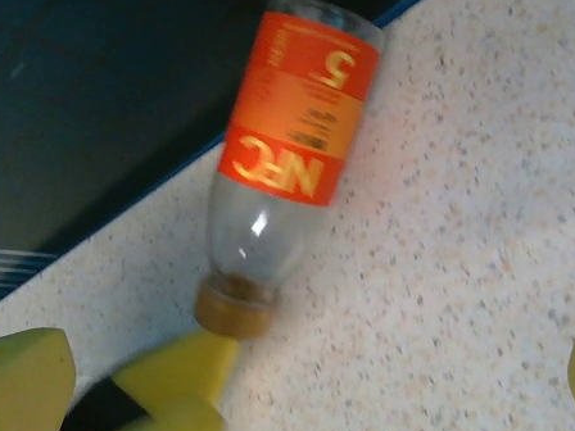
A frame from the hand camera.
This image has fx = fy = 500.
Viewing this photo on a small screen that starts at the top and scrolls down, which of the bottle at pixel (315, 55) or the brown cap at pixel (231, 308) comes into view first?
the bottle
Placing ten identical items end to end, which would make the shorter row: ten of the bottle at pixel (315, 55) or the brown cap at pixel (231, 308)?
the brown cap
